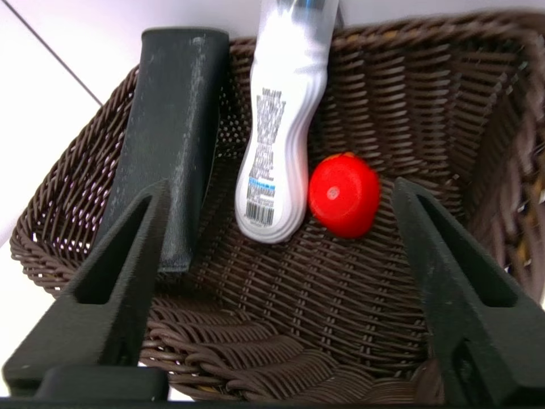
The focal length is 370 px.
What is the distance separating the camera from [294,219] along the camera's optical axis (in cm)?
23.7

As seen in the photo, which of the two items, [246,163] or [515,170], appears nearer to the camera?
[515,170]

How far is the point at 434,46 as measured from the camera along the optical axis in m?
0.18

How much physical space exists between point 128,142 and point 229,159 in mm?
113

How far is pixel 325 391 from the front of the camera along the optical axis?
158mm

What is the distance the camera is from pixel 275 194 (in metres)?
0.23

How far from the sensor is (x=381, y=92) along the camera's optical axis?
0.22 m

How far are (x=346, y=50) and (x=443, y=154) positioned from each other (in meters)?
0.09

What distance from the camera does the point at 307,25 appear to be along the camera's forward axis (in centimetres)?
19.4

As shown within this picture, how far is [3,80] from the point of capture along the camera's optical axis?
0.41 m

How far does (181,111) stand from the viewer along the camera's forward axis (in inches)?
9.02

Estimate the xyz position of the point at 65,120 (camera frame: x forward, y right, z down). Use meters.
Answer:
(0.478, -0.280, -0.114)

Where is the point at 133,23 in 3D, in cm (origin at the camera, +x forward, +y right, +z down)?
(32.4, -12.6, -16.4)

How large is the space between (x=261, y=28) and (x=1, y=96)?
0.38 metres

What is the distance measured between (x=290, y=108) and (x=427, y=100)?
75 mm

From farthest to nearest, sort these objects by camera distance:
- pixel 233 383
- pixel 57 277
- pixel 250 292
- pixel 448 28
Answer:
pixel 250 292
pixel 57 277
pixel 448 28
pixel 233 383

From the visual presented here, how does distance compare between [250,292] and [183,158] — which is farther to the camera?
[250,292]

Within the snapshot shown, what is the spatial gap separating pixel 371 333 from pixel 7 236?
1.556 feet

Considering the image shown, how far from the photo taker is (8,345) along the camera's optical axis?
0.33 m

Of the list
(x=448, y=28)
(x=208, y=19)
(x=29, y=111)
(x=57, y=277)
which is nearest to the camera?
(x=448, y=28)

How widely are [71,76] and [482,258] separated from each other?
527 mm

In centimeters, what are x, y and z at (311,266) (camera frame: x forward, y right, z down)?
(24.7, 2.5, 4.1)

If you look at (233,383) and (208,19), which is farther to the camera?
(208,19)
